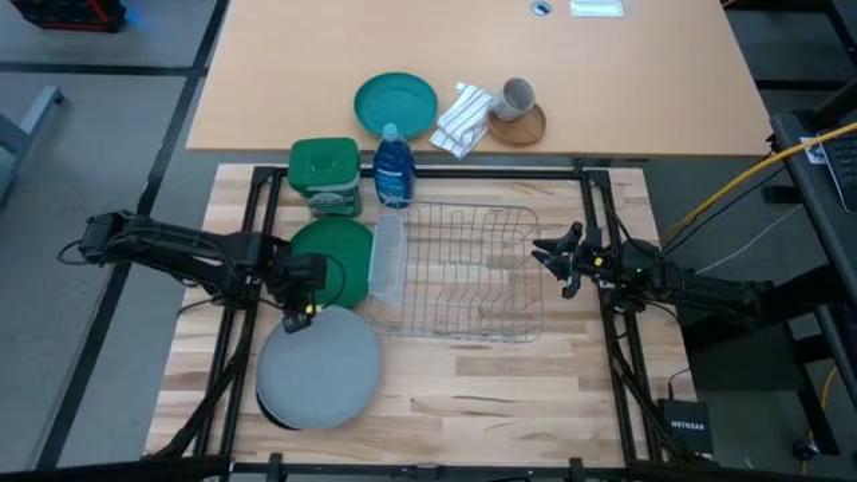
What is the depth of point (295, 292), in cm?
88.5
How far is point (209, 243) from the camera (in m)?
0.735
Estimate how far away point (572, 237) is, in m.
0.907
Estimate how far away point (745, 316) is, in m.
0.885
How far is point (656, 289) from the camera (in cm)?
84.0
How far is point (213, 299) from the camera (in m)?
0.955
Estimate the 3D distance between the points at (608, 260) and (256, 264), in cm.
67.6
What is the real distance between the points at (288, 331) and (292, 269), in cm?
14.2
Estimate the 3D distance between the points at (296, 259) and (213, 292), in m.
0.247
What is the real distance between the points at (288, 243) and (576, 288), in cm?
55.8
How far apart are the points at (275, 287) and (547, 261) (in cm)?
55.3
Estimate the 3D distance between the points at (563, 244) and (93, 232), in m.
0.869
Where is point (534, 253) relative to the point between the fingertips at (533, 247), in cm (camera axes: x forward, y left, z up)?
-1.6, 0.1, -1.4
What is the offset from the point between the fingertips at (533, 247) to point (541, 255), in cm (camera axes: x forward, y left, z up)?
-2.3, -1.1, -1.6
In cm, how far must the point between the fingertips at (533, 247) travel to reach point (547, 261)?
4.3
